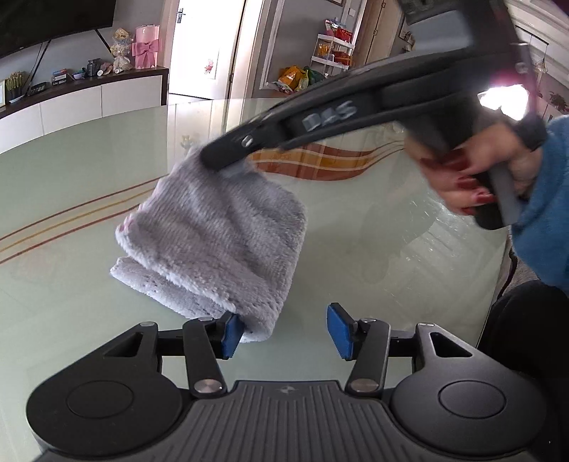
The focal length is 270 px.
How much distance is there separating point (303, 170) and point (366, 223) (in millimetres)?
111

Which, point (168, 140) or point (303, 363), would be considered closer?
point (303, 363)

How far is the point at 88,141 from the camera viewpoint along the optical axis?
0.296 m

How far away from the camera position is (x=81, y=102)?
0.985 m

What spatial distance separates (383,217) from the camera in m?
0.279

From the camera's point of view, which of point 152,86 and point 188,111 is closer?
point 188,111

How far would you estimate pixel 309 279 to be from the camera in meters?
0.191

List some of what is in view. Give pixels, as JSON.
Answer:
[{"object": "glass table", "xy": [356, 249]}, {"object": "towel", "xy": [213, 245]}]

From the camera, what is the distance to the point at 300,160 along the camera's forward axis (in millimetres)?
344

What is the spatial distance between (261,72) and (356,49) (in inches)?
63.00

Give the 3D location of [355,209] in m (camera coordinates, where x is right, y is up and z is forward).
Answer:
(0.075, 0.041, 0.276)

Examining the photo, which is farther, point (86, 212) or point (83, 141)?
point (83, 141)

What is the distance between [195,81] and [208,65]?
24.2 cm

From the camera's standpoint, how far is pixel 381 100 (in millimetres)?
94

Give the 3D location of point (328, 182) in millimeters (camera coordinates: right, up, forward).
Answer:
(52, 78, 311)

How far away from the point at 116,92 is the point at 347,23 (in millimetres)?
2399

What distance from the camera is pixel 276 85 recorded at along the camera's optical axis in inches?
84.22

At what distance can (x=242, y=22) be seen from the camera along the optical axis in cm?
171.2
